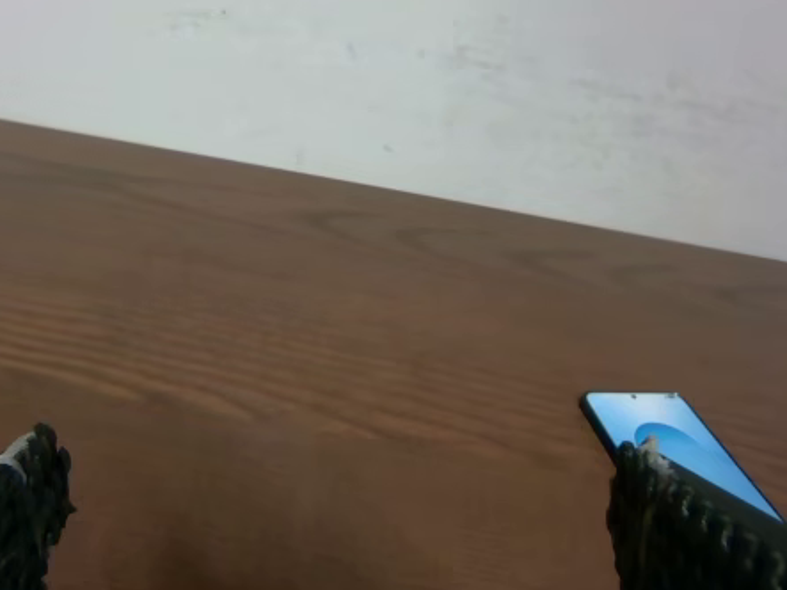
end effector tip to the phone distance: 32.1 centimetres
